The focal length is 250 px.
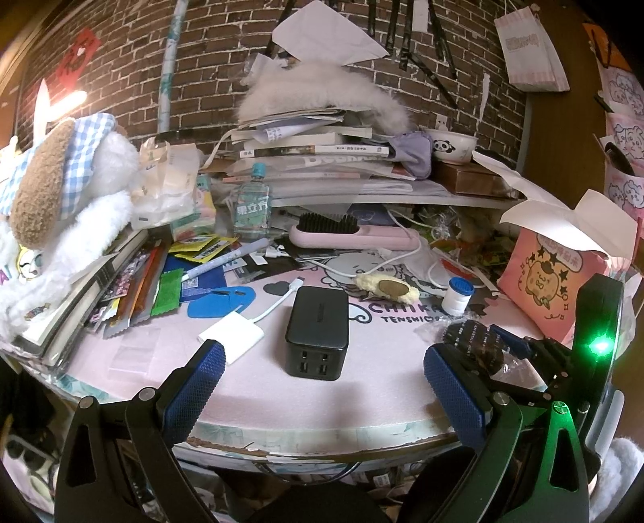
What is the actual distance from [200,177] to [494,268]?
500 mm

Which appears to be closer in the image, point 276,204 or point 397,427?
point 397,427

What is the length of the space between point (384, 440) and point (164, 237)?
0.370 meters

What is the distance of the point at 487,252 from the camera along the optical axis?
1.207ft

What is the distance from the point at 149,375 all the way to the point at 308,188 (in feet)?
1.023

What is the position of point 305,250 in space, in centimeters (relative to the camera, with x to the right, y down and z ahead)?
(-2.1, -3.2, 33.0)

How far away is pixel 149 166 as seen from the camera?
24.5cm

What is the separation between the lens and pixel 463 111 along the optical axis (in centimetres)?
55.7

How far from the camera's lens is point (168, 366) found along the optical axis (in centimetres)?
15.9

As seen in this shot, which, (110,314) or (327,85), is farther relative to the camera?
(327,85)

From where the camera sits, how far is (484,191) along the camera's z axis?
0.371 metres

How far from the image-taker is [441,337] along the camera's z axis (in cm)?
21.7

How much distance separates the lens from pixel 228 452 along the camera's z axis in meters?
0.119

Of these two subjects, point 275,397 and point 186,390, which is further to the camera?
point 275,397

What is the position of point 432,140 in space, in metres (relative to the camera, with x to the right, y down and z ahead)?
(0.209, -0.253, 0.383)

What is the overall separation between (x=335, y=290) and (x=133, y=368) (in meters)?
0.185

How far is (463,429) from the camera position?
6.4cm

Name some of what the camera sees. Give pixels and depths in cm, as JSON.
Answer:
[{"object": "black charger", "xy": [318, 326], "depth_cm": 16.7}]
